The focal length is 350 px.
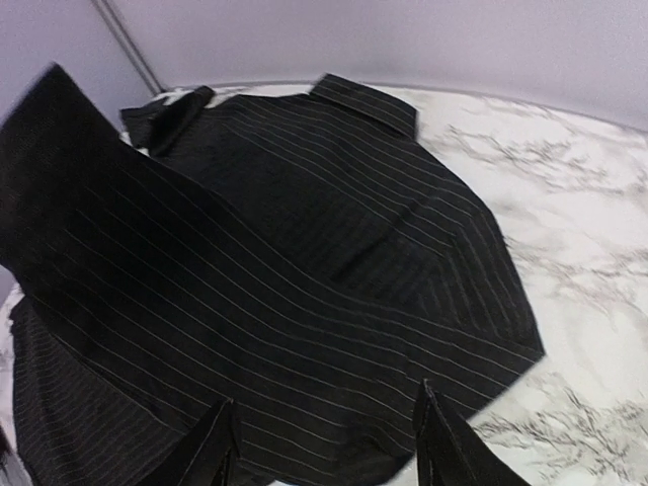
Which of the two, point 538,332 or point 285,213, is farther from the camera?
point 285,213

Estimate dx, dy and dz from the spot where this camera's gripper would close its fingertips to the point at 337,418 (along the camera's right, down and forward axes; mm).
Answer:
(14, 73, 129)

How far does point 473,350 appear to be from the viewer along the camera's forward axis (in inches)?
9.24

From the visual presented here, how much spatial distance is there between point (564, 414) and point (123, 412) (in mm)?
394

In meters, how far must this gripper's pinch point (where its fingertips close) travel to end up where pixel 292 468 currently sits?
0.156

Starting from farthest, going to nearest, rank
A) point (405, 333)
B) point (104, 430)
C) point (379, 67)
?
1. point (379, 67)
2. point (104, 430)
3. point (405, 333)

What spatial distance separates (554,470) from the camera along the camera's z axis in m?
0.170

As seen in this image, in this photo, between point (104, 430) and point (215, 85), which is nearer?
point (104, 430)

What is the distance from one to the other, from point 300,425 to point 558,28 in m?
0.480

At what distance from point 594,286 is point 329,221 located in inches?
10.03

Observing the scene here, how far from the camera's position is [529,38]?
0.317 metres

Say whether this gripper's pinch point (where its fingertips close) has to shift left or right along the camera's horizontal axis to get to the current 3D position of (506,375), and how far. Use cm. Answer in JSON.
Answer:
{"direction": "right", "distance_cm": 13.9}

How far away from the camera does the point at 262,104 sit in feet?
1.601

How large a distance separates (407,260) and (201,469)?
0.845 feet

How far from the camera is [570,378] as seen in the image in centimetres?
20.3

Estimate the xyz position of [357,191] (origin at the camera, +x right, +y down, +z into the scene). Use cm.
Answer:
(4.2, -4.8, 34.5)

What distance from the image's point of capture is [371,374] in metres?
0.241

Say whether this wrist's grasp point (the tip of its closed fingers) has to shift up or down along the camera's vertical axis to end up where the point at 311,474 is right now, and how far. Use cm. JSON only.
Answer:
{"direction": "down", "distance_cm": 11.0}

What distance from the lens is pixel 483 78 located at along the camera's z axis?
39.8 centimetres

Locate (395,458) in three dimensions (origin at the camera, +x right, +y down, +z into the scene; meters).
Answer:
(0.056, 0.152, 0.207)

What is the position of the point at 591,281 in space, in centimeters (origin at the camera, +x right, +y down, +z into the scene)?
(23.9, 3.6, 23.5)

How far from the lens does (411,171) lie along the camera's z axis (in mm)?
339

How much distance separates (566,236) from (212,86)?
0.672 m

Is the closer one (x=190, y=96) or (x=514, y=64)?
(x=514, y=64)

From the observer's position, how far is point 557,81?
0.339 metres

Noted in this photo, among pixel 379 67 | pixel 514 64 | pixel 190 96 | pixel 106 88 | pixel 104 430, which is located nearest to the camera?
pixel 104 430

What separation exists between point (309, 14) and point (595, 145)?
421mm
